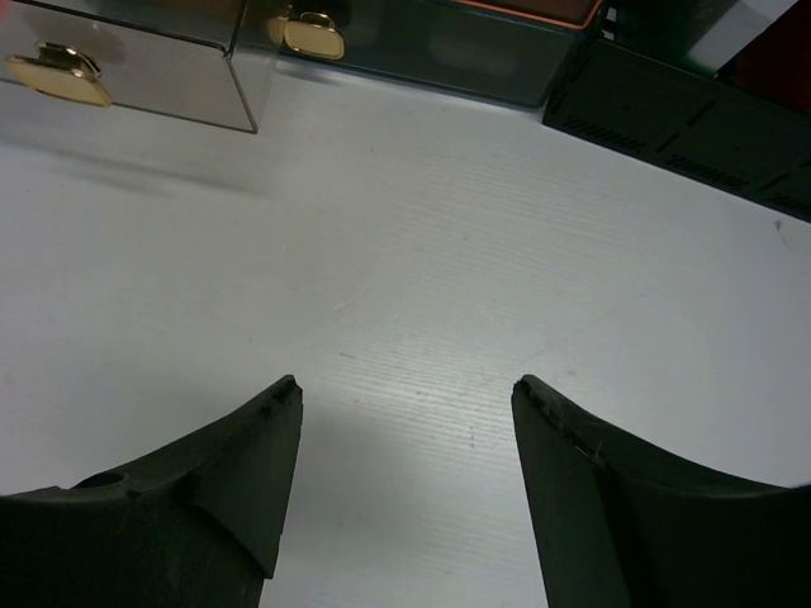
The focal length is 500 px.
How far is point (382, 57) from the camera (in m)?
0.334
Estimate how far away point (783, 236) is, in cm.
36.8
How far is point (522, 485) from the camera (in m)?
0.312
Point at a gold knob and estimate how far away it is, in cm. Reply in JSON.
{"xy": [63, 72], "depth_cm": 20.9}
